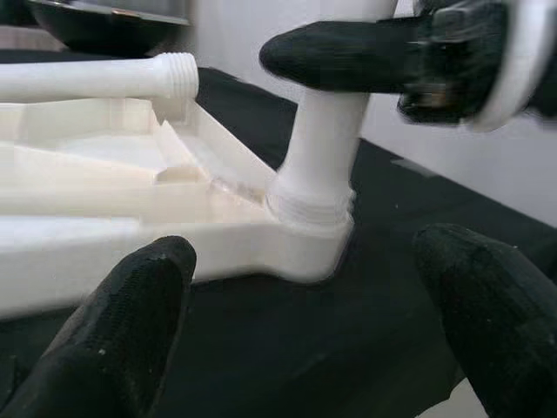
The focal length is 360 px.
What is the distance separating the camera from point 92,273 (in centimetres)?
17.5

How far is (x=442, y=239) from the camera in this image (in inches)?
3.41

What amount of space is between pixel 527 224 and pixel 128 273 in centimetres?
45.8

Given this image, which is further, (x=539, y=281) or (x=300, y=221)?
(x=300, y=221)

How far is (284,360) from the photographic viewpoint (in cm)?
17.9

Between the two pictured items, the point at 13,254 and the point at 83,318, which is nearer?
the point at 83,318

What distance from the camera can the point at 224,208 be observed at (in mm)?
223

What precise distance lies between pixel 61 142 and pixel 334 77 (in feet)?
1.03

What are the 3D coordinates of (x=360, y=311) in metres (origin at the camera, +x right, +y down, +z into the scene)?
(0.048, 0.063, 0.219)

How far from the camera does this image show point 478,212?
0.41 meters

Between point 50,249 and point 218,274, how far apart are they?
0.09 m

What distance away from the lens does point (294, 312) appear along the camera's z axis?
208 millimetres

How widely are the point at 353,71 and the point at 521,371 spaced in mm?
130

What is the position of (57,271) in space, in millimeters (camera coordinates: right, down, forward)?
(-106, 30, 167)

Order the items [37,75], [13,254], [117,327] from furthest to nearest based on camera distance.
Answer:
[37,75], [13,254], [117,327]

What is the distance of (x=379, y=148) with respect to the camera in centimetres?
55.4

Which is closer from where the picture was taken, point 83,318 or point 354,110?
point 83,318

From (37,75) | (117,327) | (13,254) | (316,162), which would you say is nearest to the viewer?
(117,327)

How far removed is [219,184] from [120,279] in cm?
15.3

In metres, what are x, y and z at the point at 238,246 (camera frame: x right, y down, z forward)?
(-0.025, 0.022, 0.206)

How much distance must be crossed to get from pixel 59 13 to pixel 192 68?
2.070ft

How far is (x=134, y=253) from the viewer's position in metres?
0.08

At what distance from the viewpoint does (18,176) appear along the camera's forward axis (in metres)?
0.23
